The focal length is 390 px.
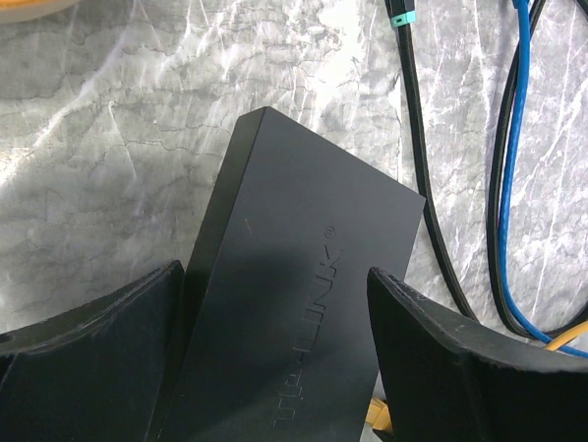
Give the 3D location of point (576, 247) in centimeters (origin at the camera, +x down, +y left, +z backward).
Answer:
(2.5, -26.4, -35.9)

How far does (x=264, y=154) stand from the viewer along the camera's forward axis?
0.14m

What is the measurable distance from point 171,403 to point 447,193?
201mm

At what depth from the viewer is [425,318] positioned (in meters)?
0.09

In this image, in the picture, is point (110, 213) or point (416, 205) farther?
point (416, 205)

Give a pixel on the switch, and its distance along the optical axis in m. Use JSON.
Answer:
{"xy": [290, 316], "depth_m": 0.148}

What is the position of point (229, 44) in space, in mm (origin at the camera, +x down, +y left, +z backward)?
(-73, 27, -160)

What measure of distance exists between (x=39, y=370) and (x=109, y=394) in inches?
1.16

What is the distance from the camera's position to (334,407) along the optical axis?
0.17m

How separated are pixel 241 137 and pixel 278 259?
1.90 inches

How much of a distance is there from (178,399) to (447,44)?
0.24m

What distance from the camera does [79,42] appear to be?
130 millimetres

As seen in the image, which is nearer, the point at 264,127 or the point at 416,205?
the point at 264,127

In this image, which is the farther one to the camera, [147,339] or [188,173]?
[188,173]

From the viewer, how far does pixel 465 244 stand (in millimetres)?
260

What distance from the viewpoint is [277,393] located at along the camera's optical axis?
147 millimetres

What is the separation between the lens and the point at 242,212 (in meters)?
0.13

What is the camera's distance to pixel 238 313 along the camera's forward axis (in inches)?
5.31
